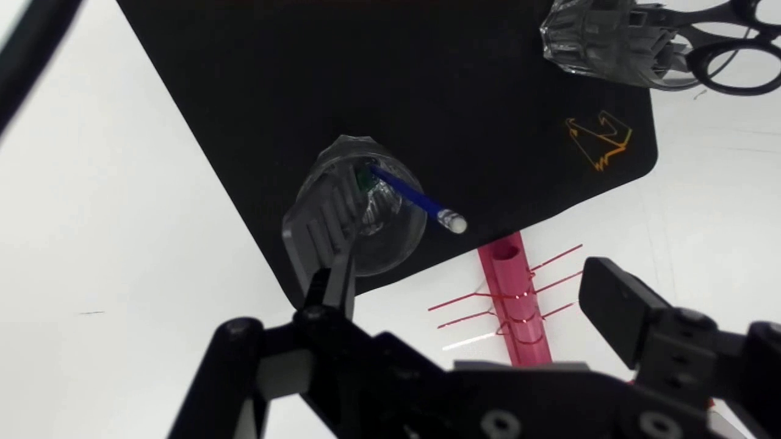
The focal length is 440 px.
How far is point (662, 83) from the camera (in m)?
0.266
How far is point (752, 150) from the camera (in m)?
0.432
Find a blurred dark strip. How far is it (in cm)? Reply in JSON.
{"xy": [27, 55], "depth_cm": 32.9}
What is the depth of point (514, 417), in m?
0.075
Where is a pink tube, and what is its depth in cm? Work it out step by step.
Location: (518, 305)
Endpoints: (494, 308), (537, 296)
Span in pixels = sqrt((537 - 494)**2 + (308 - 296)**2) = 45 px
Physical span ~ 4.4 cm
Distance from the camera = focal length * physical span / span in pixels = 440 * 4.4 / 45 = 43.0 cm
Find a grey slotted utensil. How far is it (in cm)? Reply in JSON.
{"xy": [317, 226], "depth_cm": 24.0}
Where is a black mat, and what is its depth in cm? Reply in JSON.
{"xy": [244, 91], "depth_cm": 35.3}
